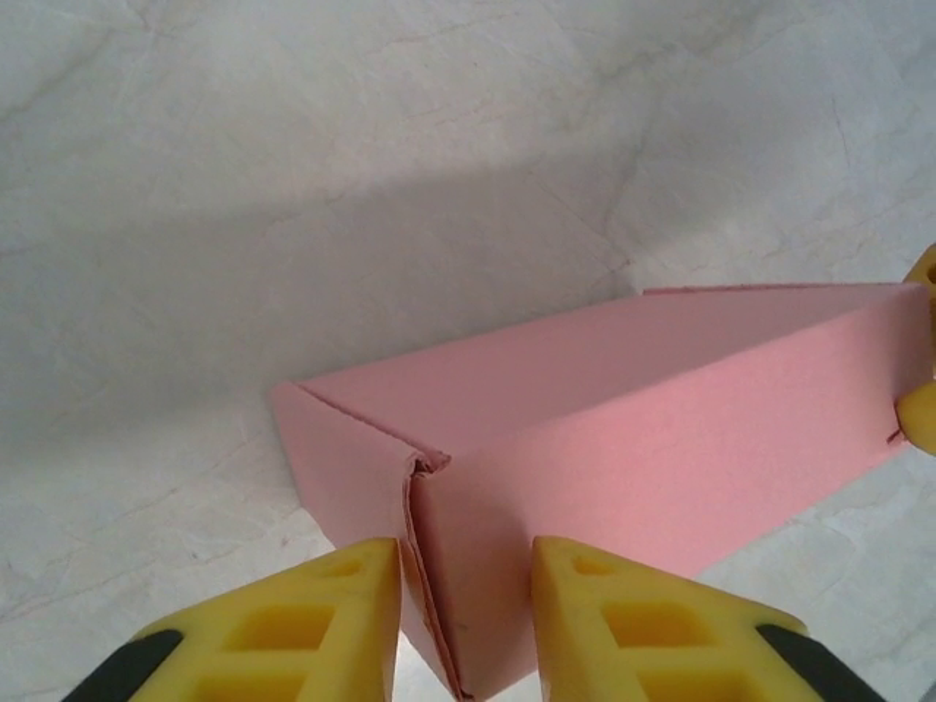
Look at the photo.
Prompt: With depth held fixed, what translation aligns the gripper with the paper box at (654,427)? Answer in a sentence.
Response: Pointing the fingers straight at the paper box at (654,427) calls for a shift of 3.5 centimeters to the right and 1.5 centimeters up.

Prompt: How far forward along the approach axis does the paper box at (654,427) sit relative to the gripper's fingertips? Answer in a sentence.
Response: Only counting the approach direction, the paper box at (654,427) is forward of the fingertip plane by 1.9 centimeters.

